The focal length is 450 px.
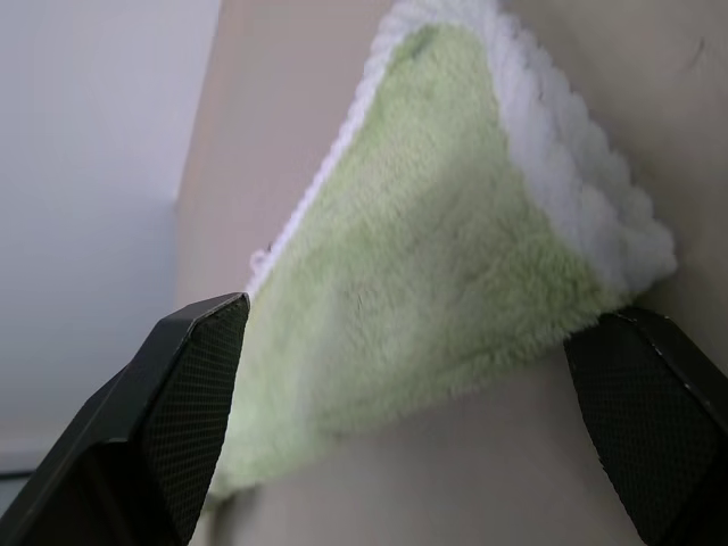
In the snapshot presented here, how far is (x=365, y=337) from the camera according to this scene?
11.9cm

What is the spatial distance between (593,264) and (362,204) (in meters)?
0.07

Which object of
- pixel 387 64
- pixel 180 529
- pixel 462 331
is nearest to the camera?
pixel 180 529

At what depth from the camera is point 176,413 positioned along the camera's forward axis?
6.4 centimetres

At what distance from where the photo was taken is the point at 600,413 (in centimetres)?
7.7

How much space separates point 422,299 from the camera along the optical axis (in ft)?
0.34

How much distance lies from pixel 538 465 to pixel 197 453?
67 millimetres

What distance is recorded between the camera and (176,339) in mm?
69

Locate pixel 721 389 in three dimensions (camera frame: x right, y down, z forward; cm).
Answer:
(4.9, 1.6, 6.0)

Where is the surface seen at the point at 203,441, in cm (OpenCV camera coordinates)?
(-2.6, 2.8, 7.4)

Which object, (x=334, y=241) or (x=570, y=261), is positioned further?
(x=334, y=241)

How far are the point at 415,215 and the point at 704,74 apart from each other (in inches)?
2.32

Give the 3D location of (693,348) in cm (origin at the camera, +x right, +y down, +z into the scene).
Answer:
(5.0, 1.1, 6.6)

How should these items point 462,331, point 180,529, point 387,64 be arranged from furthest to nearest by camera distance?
point 387,64 → point 462,331 → point 180,529

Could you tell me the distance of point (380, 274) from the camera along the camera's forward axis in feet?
0.39

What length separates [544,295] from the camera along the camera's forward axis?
0.07 metres

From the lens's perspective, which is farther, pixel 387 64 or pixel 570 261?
pixel 387 64

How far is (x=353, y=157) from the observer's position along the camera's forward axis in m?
0.14

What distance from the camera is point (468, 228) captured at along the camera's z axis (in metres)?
0.09

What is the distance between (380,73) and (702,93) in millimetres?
85

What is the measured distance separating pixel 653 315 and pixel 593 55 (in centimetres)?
5.4
